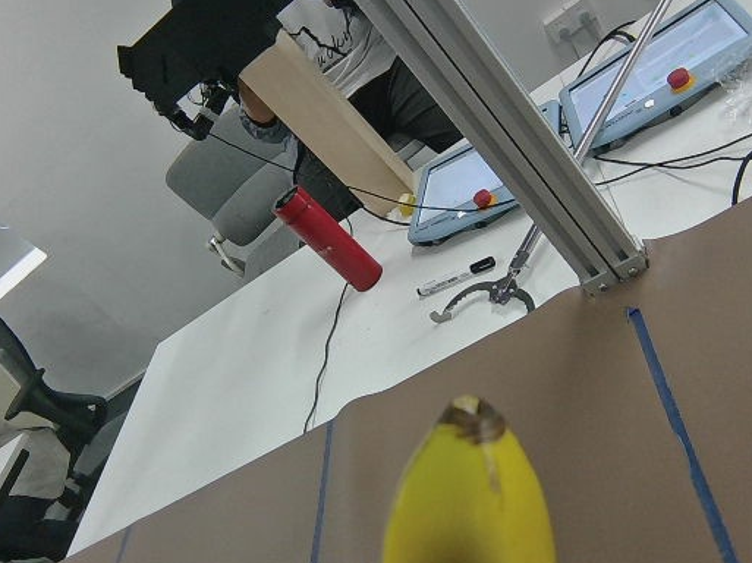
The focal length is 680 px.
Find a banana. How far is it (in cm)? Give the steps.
Pixel: (468, 534)
Opposite edges: (396, 496), (543, 496)
Size in the image = 543 − 396 = 147 px
Actual size ≈ 3.1 cm
Depth = focal length × actual size / size in the image = 680 × 3.1 / 147 = 14.3 cm
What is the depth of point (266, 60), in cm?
120.2
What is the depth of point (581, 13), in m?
2.44
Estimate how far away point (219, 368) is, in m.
1.41
